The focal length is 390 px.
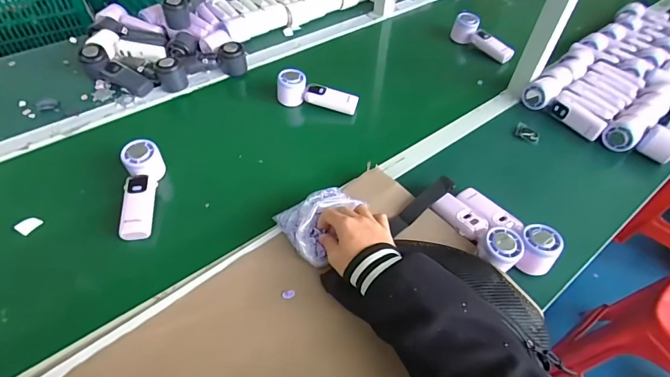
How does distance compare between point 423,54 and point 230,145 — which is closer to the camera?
point 230,145

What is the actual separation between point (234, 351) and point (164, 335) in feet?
0.294

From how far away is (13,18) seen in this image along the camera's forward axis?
4.410ft

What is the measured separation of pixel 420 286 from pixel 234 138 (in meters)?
0.655

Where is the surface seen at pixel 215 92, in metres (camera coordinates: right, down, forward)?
(-0.266, -0.215, 0.877)

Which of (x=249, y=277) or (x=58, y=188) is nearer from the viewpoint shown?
(x=249, y=277)

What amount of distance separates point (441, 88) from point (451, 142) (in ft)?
1.257

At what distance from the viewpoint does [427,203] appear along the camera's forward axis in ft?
2.029

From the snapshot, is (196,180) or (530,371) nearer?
(530,371)

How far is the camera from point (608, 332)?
981 mm

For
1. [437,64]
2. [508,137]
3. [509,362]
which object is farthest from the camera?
[437,64]

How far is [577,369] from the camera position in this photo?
1039 millimetres

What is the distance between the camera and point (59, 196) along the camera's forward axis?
0.643 metres

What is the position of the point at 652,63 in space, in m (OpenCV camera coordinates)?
(0.699, -0.276, 0.872)

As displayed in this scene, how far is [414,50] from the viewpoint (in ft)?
3.662

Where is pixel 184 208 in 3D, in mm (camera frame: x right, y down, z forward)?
(-363, 48, 946)

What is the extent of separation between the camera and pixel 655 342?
2.844 feet

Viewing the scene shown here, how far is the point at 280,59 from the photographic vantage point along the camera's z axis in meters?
0.906

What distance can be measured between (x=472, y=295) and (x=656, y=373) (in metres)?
1.073

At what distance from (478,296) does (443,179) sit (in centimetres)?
23.1

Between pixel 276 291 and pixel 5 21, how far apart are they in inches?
59.10

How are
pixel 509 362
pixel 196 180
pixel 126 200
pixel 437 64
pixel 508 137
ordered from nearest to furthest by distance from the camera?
pixel 509 362 → pixel 126 200 → pixel 508 137 → pixel 196 180 → pixel 437 64

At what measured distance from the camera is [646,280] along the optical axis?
1.202 metres
